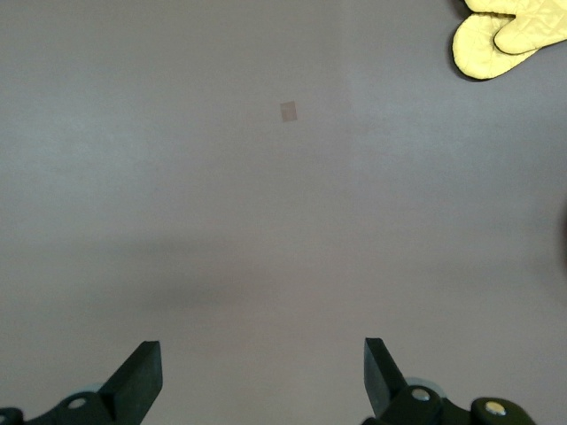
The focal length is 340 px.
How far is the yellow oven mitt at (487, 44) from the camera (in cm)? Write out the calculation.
Actual size ≈ 10.0 cm
Edge pixels: (468, 17), (505, 71)
Size in pixels = √((505 − 468)² + (71 − 17)²) = 65 px
Distance = focal length × actual size ÷ size in pixels = 340 × 10.0 ÷ 65 = 52.3 cm
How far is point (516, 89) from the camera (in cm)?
53.7
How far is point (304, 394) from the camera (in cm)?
60.5
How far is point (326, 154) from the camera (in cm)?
55.4
